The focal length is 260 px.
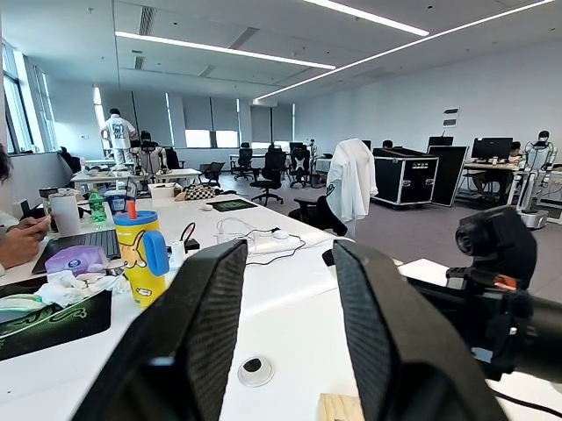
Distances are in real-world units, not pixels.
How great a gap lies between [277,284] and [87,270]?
49.9 centimetres

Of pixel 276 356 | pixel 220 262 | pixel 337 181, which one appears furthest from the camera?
pixel 337 181

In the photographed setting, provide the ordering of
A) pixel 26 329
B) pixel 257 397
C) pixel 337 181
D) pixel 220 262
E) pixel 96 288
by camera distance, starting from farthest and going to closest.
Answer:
pixel 337 181 → pixel 96 288 → pixel 26 329 → pixel 257 397 → pixel 220 262

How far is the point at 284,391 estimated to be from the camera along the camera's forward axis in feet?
1.28

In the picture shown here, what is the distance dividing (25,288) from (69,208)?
0.48 meters

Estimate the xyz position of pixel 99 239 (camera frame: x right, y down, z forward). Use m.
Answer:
(-0.710, 0.038, 1.010)

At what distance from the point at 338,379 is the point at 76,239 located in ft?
3.57

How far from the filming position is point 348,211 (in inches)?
81.93

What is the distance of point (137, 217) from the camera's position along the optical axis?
0.56 metres

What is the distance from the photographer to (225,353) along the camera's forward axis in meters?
0.08

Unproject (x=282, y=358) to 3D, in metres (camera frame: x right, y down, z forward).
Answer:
(-0.008, 0.219, 0.452)

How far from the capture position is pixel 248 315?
0.57 meters

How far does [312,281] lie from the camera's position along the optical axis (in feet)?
2.33

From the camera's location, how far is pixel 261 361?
442mm

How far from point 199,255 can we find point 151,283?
59.8 cm

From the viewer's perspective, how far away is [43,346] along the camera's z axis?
1.605ft

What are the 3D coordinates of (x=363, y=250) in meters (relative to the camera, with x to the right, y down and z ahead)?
(0.023, 0.006, 0.078)

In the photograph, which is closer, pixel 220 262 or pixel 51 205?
pixel 220 262

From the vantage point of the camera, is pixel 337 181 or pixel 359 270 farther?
pixel 337 181

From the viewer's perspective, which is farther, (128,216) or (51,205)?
(51,205)

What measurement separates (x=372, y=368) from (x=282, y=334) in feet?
1.57

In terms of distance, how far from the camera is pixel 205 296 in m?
0.06

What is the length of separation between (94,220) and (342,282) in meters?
1.50
